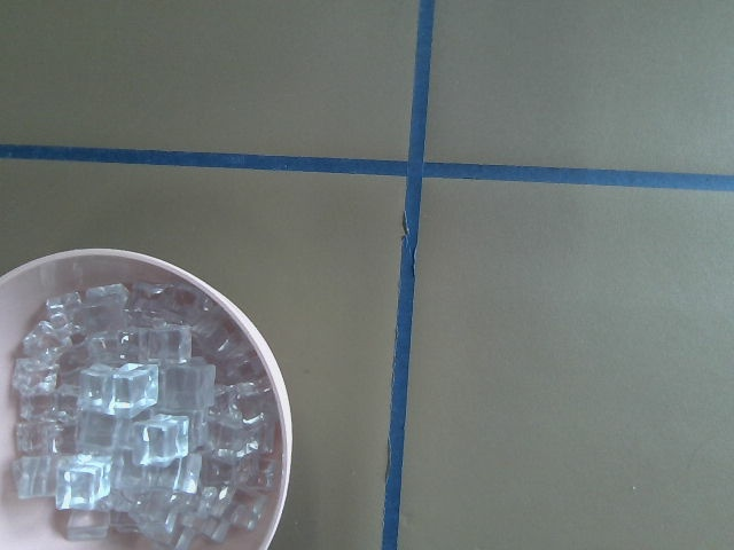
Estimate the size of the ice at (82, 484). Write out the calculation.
True span ≈ 3.4 cm
Edges: (81, 509), (85, 455)
Span in the image = √((85 − 81)² + (509 − 455)²) = 54 px
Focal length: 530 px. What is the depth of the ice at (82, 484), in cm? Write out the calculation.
Distance = focal length × true span ÷ span in the image = 530 × 3.4 ÷ 54 = 33.4 cm
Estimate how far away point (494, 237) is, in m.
0.349
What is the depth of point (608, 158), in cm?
34.4
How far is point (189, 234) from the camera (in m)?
0.367
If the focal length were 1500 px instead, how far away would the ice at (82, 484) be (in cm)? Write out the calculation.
Distance = focal length × true span ÷ span in the image = 1500 × 3.4 ÷ 54 = 94.4 cm
